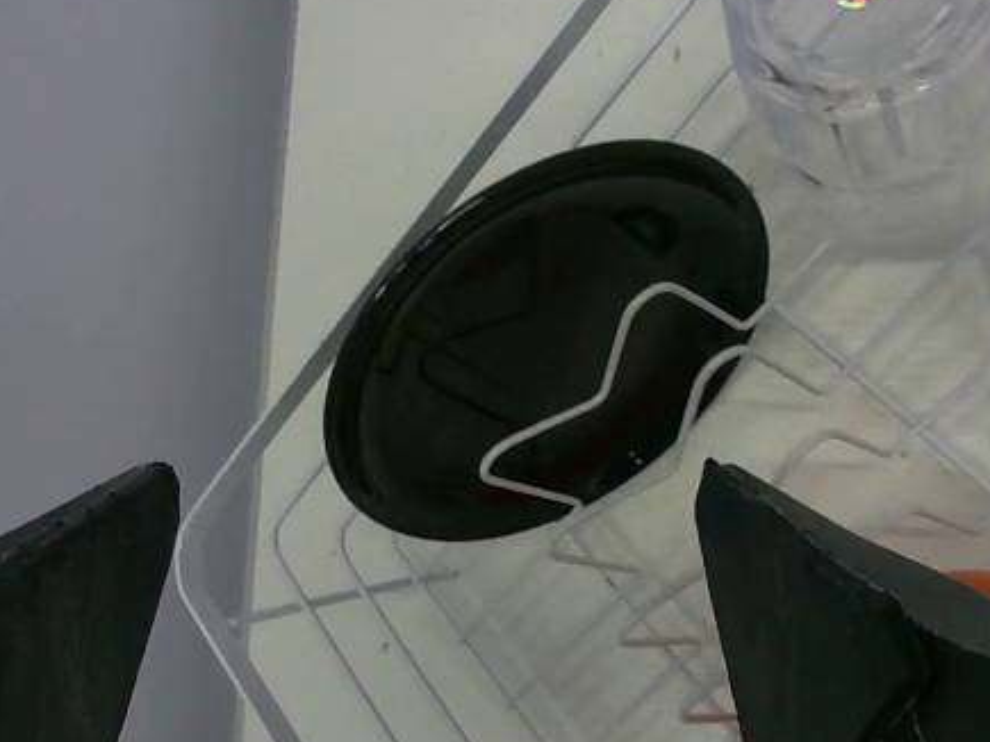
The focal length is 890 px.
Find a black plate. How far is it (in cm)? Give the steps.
Pixel: (545, 344)
Edges: (355, 507), (738, 178)
Size in the image = √((738 - 355)² + (507 - 178)²) = 505 px
Actual size ≈ 14.3 cm
Depth = focal length · actual size / size in the image = 890 · 14.3 / 505 = 25.2 cm
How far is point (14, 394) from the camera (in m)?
0.372
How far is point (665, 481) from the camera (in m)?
0.328
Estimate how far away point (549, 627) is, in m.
0.345
